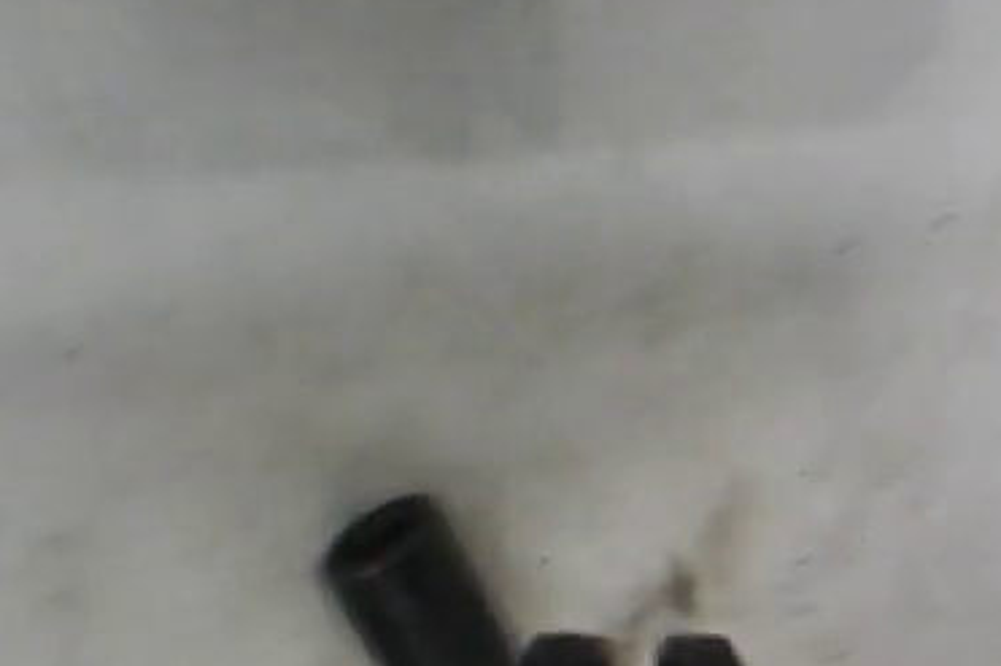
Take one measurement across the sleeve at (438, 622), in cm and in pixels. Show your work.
Actual size ~ 1.8 cm
Edges: (373, 660), (485, 596)
Apparent size = sqrt((485 - 373)**2 + (660 - 596)**2) = 129 px
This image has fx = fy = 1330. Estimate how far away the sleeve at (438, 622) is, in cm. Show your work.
Distance from the camera = focal length * actual size / apparent size = 1330 * 1.8 / 129 = 18.6 cm
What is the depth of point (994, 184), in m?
0.23
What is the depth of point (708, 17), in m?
0.20
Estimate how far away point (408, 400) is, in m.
0.20
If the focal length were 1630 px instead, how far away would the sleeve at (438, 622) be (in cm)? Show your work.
Distance from the camera = focal length * actual size / apparent size = 1630 * 1.8 / 129 = 22.7 cm
